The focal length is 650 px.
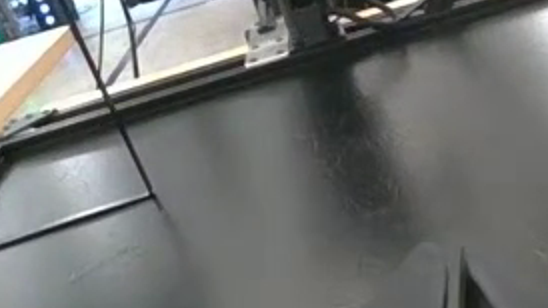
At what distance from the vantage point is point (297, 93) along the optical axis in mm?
654

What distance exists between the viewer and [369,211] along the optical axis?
41.3cm

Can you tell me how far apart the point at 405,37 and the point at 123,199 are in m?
0.345

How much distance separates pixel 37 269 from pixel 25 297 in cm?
3.5

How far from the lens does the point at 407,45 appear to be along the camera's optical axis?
679 mm

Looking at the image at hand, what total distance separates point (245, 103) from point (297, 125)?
11.0 cm

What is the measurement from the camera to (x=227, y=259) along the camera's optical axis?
423 mm

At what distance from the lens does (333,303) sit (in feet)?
1.122

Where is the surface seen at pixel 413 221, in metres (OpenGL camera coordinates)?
(0.084, -0.040, -0.383)

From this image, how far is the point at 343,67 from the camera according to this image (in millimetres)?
683

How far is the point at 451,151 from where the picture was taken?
0.446 metres

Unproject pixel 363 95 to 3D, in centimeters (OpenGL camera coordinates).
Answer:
(8.4, 5.5, -59.6)

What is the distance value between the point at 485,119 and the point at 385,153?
8.0cm

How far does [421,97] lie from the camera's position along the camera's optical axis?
548mm

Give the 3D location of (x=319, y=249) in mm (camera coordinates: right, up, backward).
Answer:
(28, -58, -393)

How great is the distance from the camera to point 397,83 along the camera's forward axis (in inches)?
23.40

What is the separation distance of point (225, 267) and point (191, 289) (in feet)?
0.080

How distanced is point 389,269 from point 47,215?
1.138 ft

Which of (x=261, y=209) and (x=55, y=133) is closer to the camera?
(x=261, y=209)

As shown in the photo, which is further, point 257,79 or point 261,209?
point 257,79
